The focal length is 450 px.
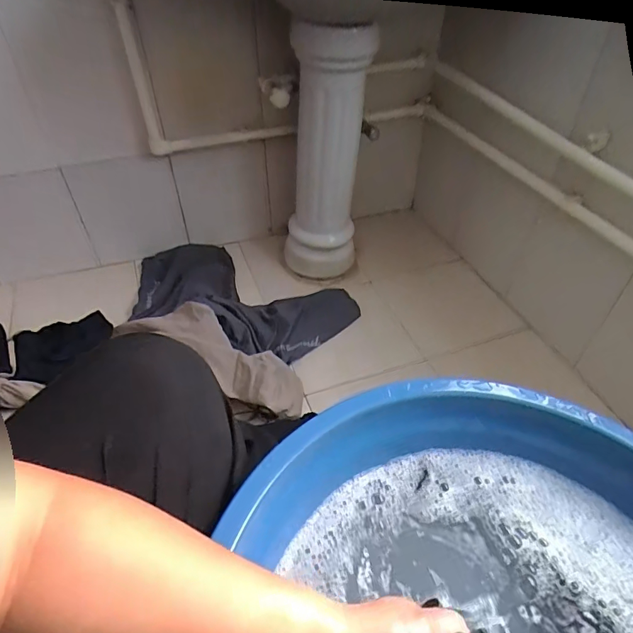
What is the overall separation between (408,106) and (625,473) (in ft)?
3.40

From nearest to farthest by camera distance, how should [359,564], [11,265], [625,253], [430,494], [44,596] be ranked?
[44,596]
[359,564]
[430,494]
[625,253]
[11,265]

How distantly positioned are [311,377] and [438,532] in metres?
0.65

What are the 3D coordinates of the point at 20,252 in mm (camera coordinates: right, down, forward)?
(-814, -177, 1245)

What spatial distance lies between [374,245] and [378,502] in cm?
94.0

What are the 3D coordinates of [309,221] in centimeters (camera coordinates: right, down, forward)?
(-1.7, -23.8, 113.9)

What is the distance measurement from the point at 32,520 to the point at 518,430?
0.44 metres

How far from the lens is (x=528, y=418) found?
1.555 ft

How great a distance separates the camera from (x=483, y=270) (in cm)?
125.3

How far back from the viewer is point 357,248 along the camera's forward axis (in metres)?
1.32

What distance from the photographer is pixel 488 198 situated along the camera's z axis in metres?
1.26

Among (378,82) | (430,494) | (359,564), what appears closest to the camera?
(359,564)

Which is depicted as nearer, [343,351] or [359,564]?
[359,564]

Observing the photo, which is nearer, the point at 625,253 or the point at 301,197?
the point at 625,253

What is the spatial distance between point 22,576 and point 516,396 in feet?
1.46

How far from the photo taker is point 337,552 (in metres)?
0.42

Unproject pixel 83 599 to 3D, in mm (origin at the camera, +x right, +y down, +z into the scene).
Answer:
(-131, 159, 255)

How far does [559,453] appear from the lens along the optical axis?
18.72 inches

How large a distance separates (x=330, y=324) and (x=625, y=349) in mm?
613

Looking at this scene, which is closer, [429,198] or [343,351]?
[343,351]

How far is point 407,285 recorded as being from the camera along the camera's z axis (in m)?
1.28

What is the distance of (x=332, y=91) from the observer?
0.89 m

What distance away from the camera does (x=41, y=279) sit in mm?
1278
